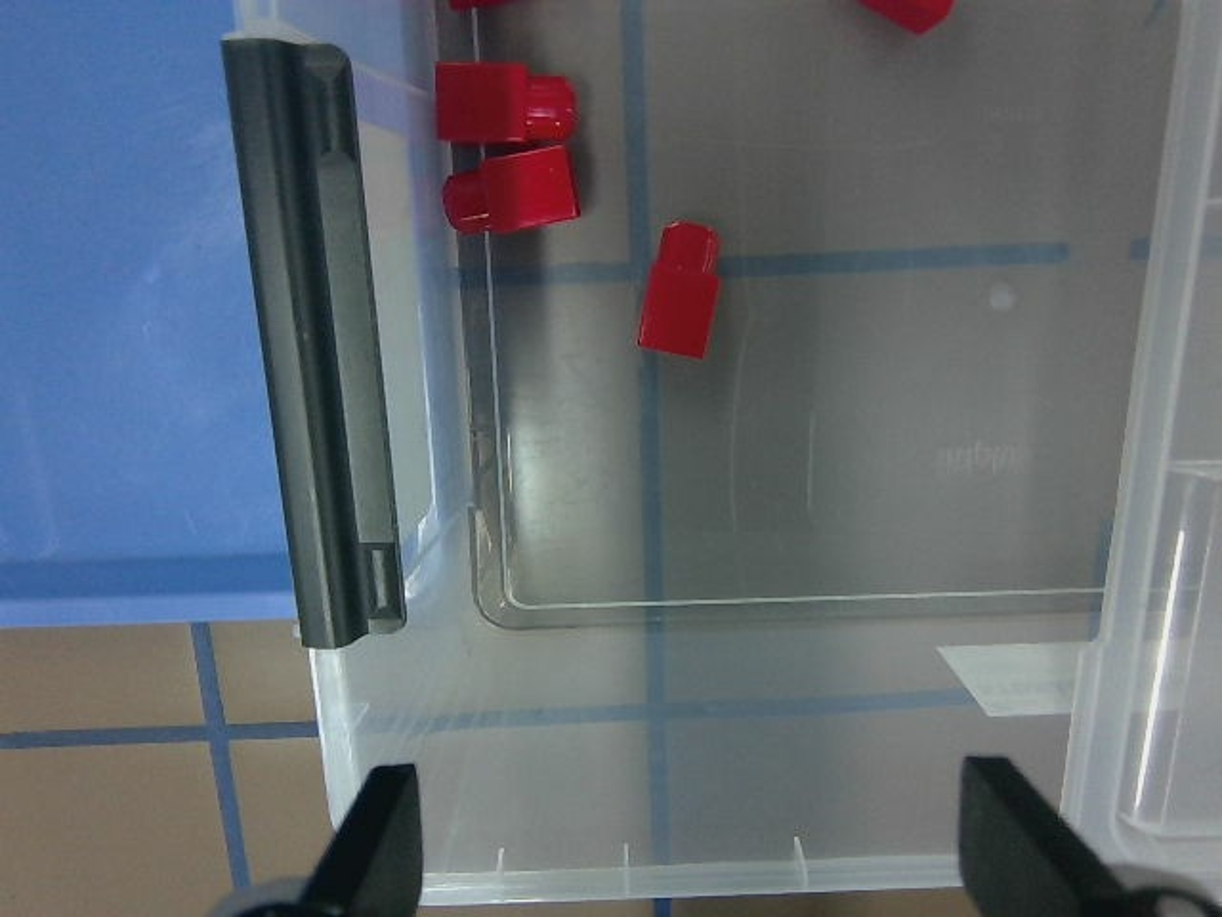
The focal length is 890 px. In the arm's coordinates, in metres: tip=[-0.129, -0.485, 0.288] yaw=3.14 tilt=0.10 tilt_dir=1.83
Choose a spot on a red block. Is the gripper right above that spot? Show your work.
Red block: pixel (680, 297)
Where the gripper would land: (629, 456)
Gap right in the image ≈ 0.023 m
Gap up in the image ≈ 0.079 m
Image right, in the arm's axes = (cos(yaw), sin(yaw)) = (cos(3.14), sin(3.14)) = (-1.000, 0.002)
Image up, in the arm's axes = (-sin(yaw), cos(yaw)) = (-0.002, -1.000)
Move = gap right · image right + gap up · image up = 0.023 · (-1.000, 0.002) + 0.079 · (-0.002, -1.000) = (-0.023, -0.079) m
Target = tip + move = (-0.129, -0.485) + (-0.023, -0.079) = (-0.152, -0.564) m
Length of the move = √((-0.023)² + (-0.079)²) = 0.082 m
Lined up (within 0.02 m)? 0.082 ≥ 0.02, so no
